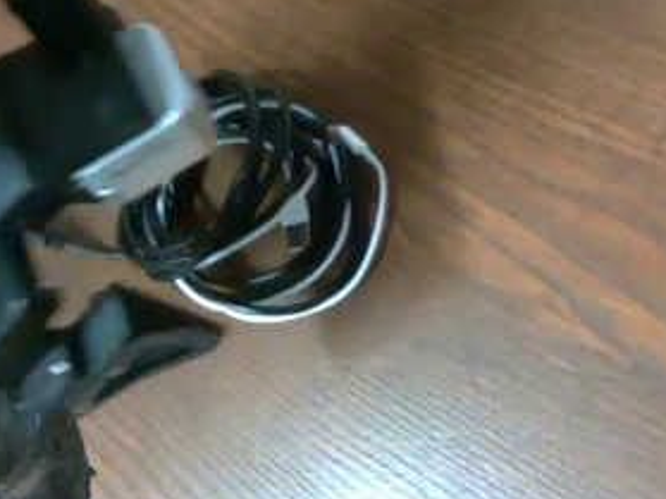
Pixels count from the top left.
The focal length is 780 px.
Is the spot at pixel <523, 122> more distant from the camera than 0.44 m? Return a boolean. false
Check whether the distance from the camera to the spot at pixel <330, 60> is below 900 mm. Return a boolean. true
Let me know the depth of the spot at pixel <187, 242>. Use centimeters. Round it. Looks like 36 cm.
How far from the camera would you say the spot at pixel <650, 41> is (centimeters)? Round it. Its depth is about 32 cm.
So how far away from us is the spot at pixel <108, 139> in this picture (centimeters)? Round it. Estimated at 24 cm.
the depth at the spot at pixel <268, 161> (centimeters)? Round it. Depth: 37 cm.
